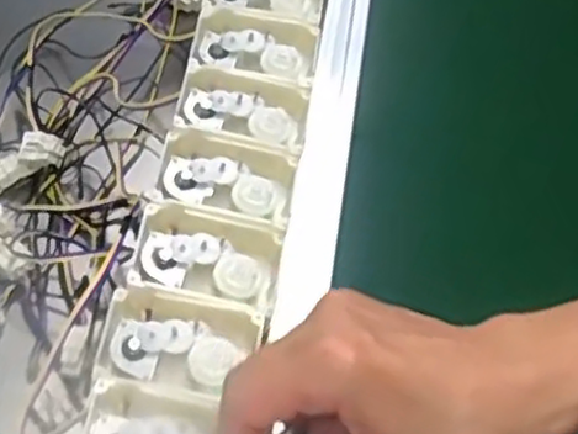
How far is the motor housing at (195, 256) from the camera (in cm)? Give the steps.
Edge pixels: (138, 238), (277, 270)
Real span ≈ 7.8 cm
Span in pixels = √((277 - 138)² + (270 - 238)²) = 143 px
Focal length ≈ 850 px
Distance = focal length · real span / span in pixels = 850 · 7.8 / 143 = 46.4 cm
